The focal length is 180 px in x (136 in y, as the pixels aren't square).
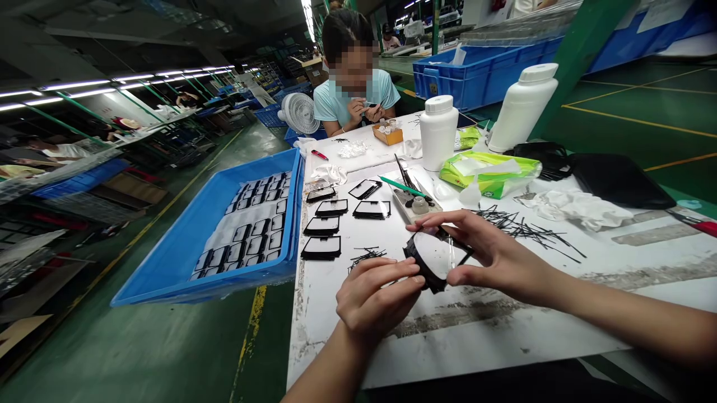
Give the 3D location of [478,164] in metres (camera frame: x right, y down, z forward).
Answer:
(0.216, -0.094, 0.340)

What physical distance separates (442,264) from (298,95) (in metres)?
1.447

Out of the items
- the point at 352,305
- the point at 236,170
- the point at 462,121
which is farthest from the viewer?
the point at 236,170

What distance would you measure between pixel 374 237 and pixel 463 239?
0.179 metres

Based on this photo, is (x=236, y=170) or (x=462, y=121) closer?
(x=462, y=121)

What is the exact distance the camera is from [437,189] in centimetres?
37.9

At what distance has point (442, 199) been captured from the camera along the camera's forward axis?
36.9 centimetres

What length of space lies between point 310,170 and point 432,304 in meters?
0.562

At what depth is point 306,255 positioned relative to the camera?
356mm

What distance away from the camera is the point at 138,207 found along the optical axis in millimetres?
2429

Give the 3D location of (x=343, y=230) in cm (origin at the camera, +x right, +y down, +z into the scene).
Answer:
(-4.8, 8.2, 37.8)

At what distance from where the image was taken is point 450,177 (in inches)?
14.63

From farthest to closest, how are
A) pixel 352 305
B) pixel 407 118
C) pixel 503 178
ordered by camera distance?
pixel 407 118
pixel 503 178
pixel 352 305

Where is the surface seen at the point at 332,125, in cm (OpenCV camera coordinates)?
(-16.8, -50.8, 90.2)

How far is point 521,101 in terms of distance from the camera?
1.048 feet

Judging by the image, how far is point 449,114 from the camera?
1.031 ft

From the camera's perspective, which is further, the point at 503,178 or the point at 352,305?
the point at 503,178

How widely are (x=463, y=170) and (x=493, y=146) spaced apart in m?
0.167

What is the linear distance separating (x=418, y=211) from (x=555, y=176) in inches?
10.78

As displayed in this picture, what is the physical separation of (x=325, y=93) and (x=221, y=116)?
5.254 m

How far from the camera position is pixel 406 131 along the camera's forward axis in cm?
56.2

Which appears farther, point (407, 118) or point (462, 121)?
point (462, 121)

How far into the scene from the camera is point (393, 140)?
1.905 ft
